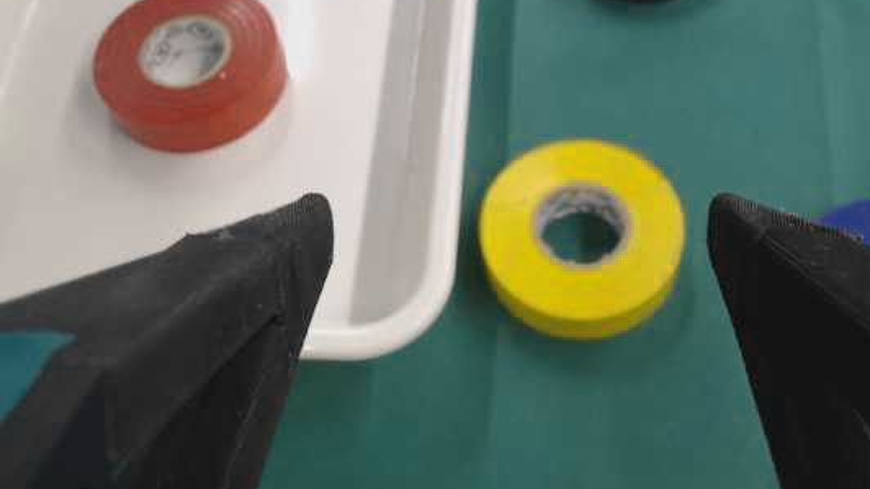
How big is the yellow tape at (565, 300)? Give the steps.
Actual size ≈ 7.4 cm
Edge pixels: (481, 240), (684, 240)
Size in pixels = 684 − 481 = 203 px
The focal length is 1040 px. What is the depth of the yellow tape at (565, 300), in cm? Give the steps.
Distance = focal length × actual size ÷ size in pixels = 1040 × 7.4 ÷ 203 = 37.9 cm
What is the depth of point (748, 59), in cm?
44.2
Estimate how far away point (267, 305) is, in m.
0.135
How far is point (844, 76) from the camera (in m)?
0.436
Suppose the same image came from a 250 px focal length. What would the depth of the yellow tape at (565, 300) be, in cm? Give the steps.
Distance = focal length × actual size ÷ size in pixels = 250 × 7.4 ÷ 203 = 9.1 cm
